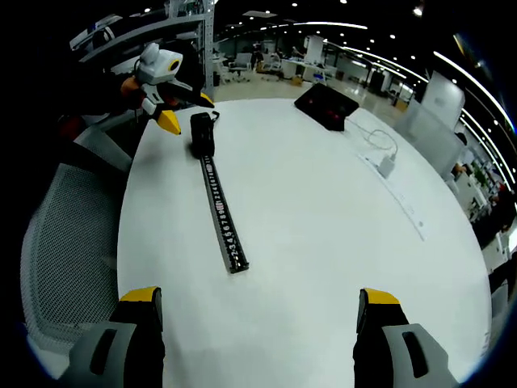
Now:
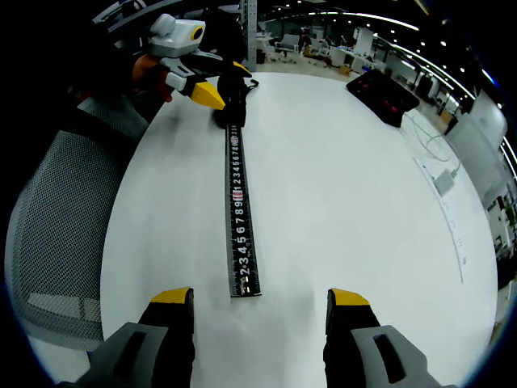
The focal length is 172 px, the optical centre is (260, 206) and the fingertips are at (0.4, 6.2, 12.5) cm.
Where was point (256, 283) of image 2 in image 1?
[243, 258]
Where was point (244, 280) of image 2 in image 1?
[235, 259]
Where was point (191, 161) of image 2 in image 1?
[176, 187]
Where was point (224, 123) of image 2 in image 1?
[198, 154]
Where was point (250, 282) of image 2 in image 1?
[239, 259]
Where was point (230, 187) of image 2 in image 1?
[213, 202]
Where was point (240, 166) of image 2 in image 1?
[217, 187]
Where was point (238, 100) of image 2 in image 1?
[208, 134]
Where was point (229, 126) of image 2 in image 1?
[203, 157]
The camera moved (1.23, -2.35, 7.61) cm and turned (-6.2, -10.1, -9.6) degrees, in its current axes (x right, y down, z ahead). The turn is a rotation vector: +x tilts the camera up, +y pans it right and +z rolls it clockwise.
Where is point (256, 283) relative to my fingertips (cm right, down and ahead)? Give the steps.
In image 1: (243, 258)
Lens distortion: small
Corrected for the turn = (243, 258) rotated by (6.2, 10.1, 9.6) degrees = (267, 237)
Parallax in y = 237 − 283 = -46 px
Pixels from centre = 237 − 206 = 31 px
Depth = (focal length × move down − pixels from centre × move ahead) / parallax = (172 × (-2.35) − 31 × 7.61) / (-46) = (-404.2 − 235.91) / (-46) = -640.11 / (-46) = 13.9 cm
Right of the camera ≈ -0.3 cm
Down from the camera ≈ 6.7 cm
From the fingertips = (right, down, depth) − fingertips = (-0.3, 6.7, 13.9) − (0.4, 6.2, 12.5) = (-0.7, 0.5, 1.4) cm
Between the fingers? maybe
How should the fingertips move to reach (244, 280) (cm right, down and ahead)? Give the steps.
In image 1: (235, 259)
Lens distortion: small
Corrected for the turn = (235, 259) rotated by (6.2, 10.1, 9.6) degrees = (259, 236)
Parallax in y = 236 − 280 = -44 px
Pixels from centre = 236 − 206 = 30 px
Depth = (focal length × move down − pixels from centre × move ahead) / parallax = (172 × (-2.35) − 30 × 7.61) / (-44) = (-404.2 − 228.3) / (-44) = -632.5 / (-44) = 14.4 cm
Right of the camera ≈ -1.5 cm
Down from the camera ≈ 6.6 cm
From the fingertips = (right, down, depth) − fingertips = (-1.5, 6.6, 14.4) − (0.4, 6.2, 12.5) = (-1.9, 0.4, 1.9) cm
Between the fingers? no
